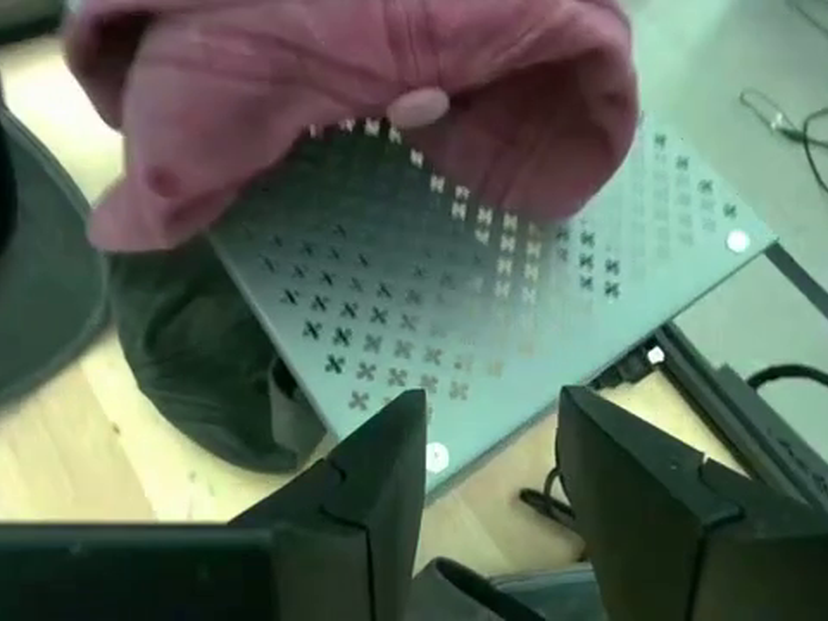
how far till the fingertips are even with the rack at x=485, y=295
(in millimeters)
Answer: Around 113 millimeters.
